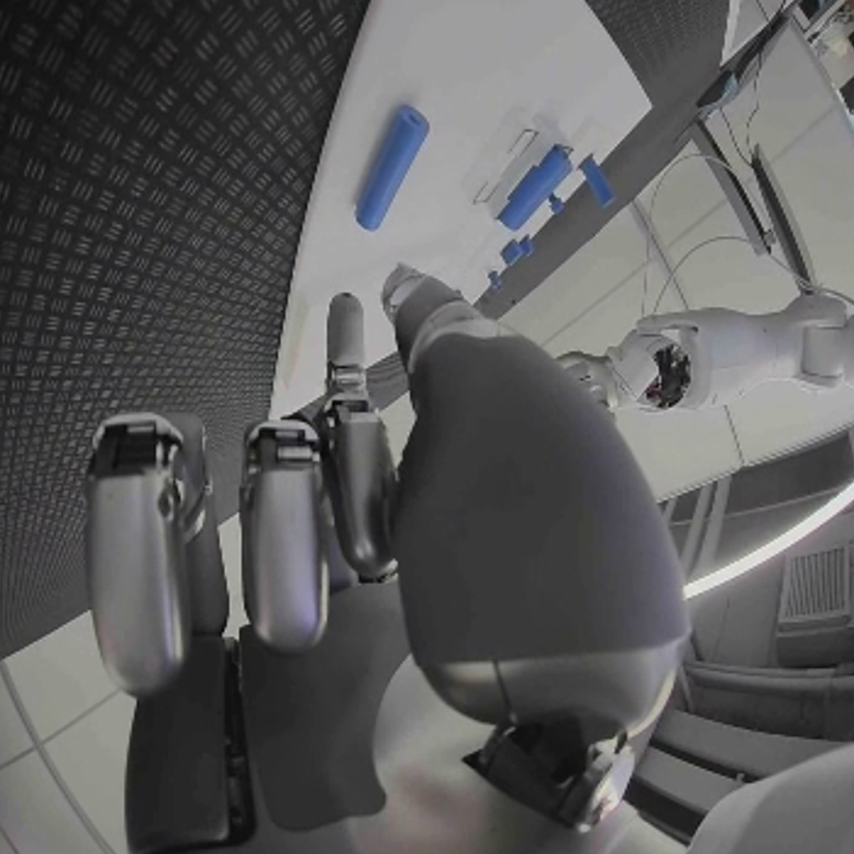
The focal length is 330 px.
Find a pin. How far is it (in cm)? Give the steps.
Location: (396, 167)
Edges: (361, 224), (417, 112)
Size in the image = √((417 − 361)² + (224 − 112)²) = 125 px
True size ≈ 4.6 cm
Distance from the camera = focal length × true size / size in the image = 330 × 4.6 / 125 = 12.1 cm
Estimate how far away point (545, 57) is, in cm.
12.5
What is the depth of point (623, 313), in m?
1.750
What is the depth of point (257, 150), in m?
0.094
